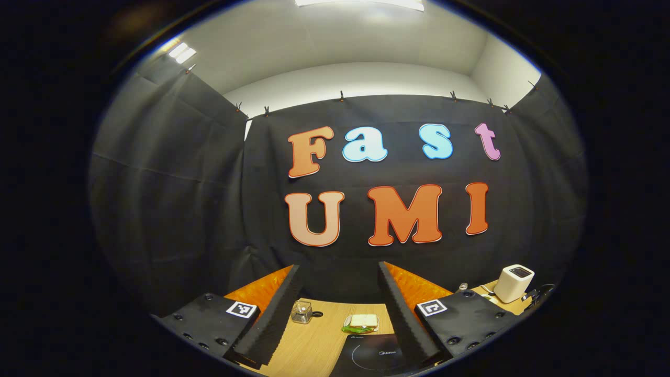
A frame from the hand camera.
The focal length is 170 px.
The z-distance from the camera to the spot at (466, 228) is 0.513 m.
The range from the camera to the spot at (342, 177) is 0.667 m.
A straight line from the spot at (231, 123) to the spot at (419, 142) would be 0.953 m long.
Measured point to point, the spot at (339, 245) and the spot at (304, 298) are 0.402 m apart.
The photo places the spot at (419, 142) at a depth of 0.608 m.
The distance between the lens and the spot at (231, 123) is 0.716 m.
